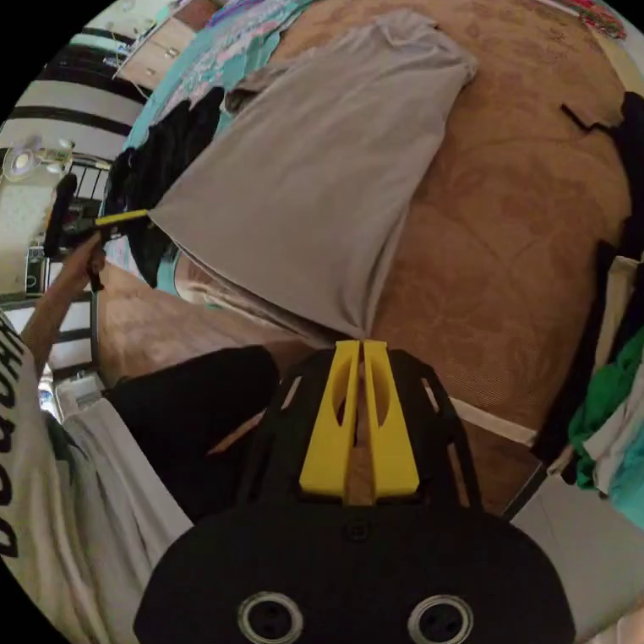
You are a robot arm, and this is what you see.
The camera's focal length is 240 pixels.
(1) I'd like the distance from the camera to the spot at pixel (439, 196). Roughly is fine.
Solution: Maybe 340 millimeters.
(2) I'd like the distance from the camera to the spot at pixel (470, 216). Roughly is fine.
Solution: Maybe 318 millimeters.
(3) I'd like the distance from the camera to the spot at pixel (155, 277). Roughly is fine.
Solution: Maybe 605 millimeters.
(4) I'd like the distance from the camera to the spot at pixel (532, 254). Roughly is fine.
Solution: Maybe 272 millimeters.
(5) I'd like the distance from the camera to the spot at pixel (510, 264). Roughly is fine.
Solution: Maybe 289 millimeters.
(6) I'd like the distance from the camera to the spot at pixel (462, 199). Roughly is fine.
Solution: Maybe 323 millimeters.
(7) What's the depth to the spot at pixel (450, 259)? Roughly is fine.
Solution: About 329 millimeters.
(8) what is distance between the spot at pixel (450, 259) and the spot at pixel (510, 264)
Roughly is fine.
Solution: It's about 99 millimeters.
